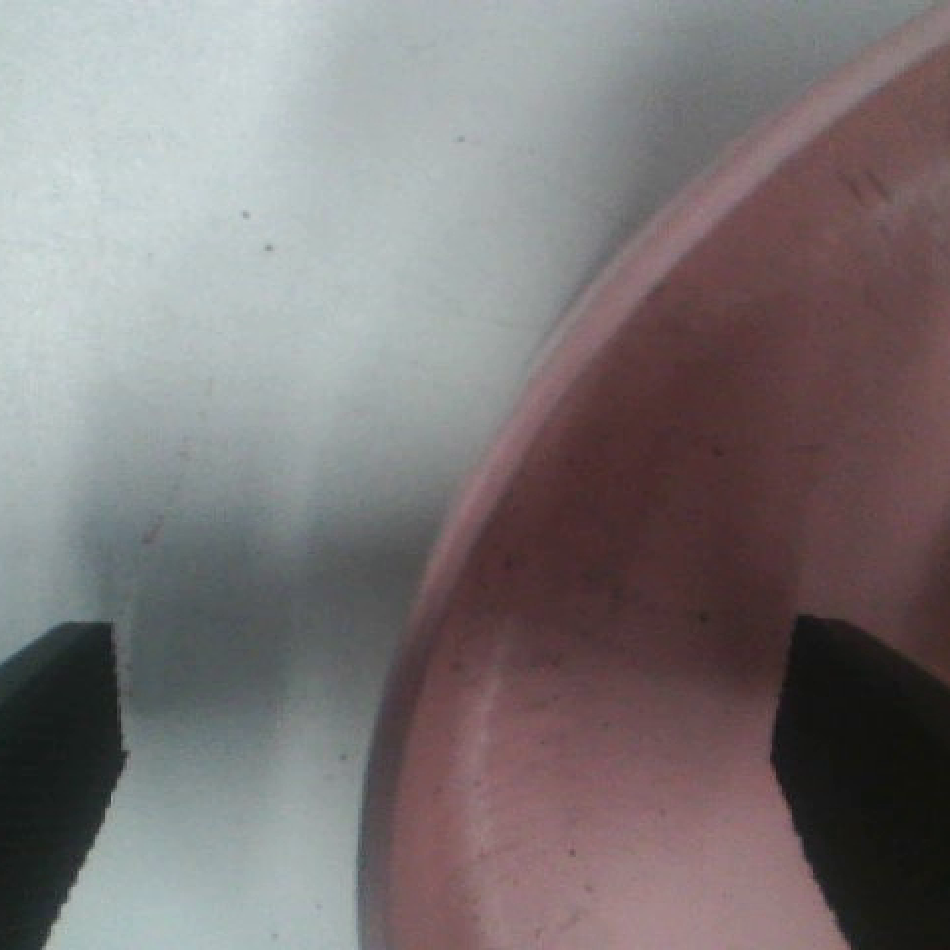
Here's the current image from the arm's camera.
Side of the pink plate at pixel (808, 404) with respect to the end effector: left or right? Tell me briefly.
Going by the photo, right.
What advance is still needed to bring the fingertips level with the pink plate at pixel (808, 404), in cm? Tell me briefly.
1.6cm ahead.
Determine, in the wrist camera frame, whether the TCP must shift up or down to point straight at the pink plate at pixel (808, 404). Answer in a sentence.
Move up in the image.
